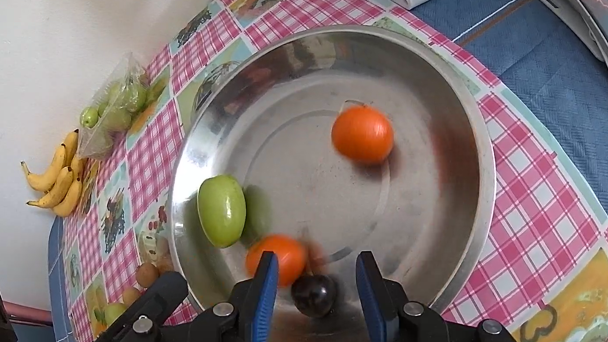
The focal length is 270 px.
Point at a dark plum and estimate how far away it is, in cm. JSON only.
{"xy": [313, 294], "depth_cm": 14.8}
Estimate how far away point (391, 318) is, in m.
0.07
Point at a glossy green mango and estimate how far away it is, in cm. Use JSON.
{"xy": [221, 210], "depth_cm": 17.8}
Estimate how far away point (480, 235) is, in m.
0.10
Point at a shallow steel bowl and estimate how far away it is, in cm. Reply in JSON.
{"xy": [455, 117], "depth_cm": 13.1}
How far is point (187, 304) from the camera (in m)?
0.21
